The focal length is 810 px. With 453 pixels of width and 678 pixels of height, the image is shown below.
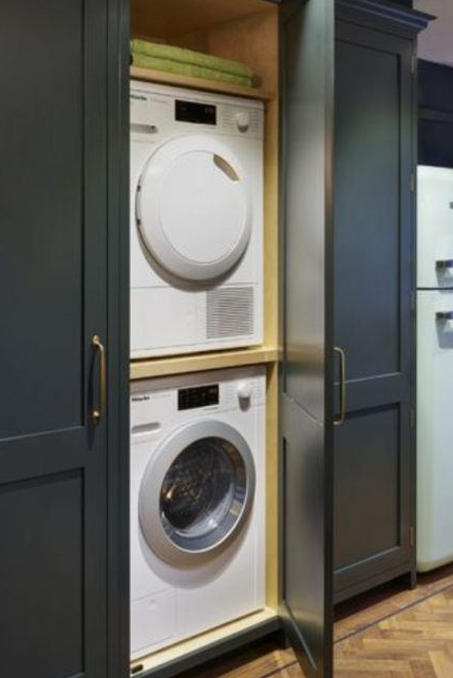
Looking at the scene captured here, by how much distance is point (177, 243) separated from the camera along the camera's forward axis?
2497 mm

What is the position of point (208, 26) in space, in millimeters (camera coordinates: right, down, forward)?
(-68, -1191, 3005)

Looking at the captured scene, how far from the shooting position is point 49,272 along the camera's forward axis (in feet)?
7.12

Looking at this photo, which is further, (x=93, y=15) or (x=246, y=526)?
(x=246, y=526)

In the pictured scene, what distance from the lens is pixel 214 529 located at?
2780 millimetres

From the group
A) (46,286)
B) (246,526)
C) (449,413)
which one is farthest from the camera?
(449,413)

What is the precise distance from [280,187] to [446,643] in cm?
175

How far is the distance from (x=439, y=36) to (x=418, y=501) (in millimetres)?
2162

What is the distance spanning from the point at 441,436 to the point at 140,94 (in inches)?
78.0

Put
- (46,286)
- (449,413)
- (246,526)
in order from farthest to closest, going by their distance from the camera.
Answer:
1. (449,413)
2. (246,526)
3. (46,286)

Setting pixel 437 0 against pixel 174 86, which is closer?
pixel 174 86

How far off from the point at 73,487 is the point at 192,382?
0.54m

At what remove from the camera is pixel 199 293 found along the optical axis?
103 inches

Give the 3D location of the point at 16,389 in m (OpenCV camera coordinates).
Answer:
(-0.55, 0.13, 2.13)

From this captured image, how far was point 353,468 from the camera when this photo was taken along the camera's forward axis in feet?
10.3

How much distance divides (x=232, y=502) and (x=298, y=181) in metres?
1.11

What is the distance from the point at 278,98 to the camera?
2776mm

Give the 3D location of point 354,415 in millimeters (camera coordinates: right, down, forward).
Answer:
(485, 290, 3129)

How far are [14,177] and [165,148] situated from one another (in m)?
0.56

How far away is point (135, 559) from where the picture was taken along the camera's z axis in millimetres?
2501

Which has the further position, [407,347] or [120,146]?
[407,347]

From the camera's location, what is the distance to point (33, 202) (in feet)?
6.95

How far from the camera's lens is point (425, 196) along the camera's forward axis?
335 cm
